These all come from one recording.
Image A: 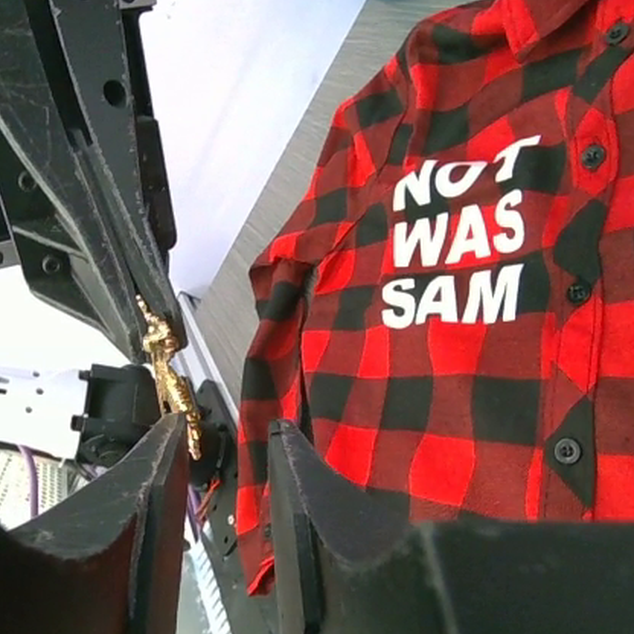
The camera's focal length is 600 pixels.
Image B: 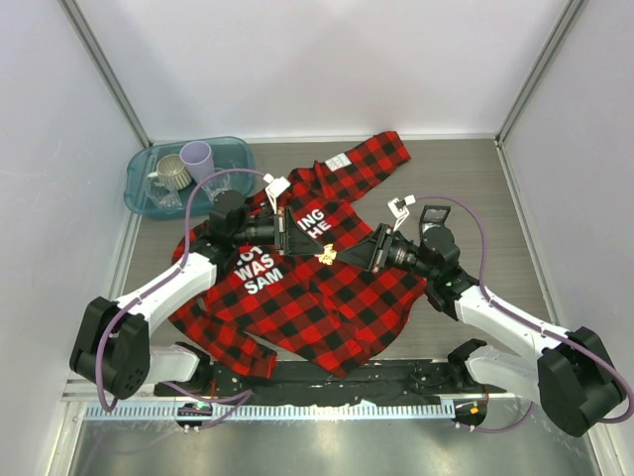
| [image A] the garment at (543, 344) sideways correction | 6.5 in to the right |
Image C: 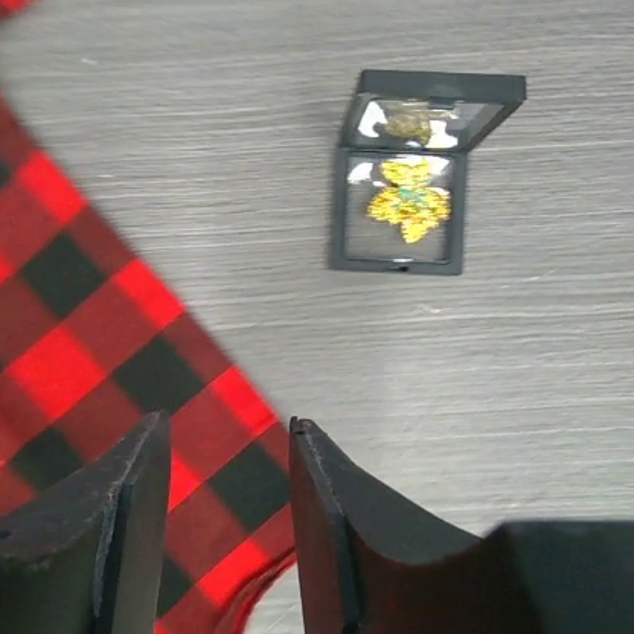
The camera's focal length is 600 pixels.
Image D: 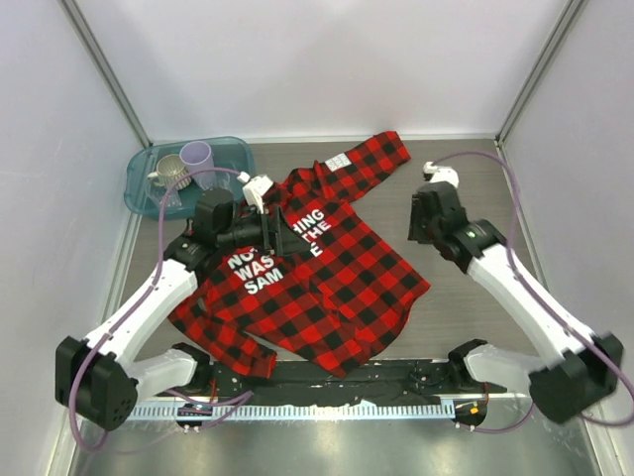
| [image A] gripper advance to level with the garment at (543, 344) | 5.1 in |
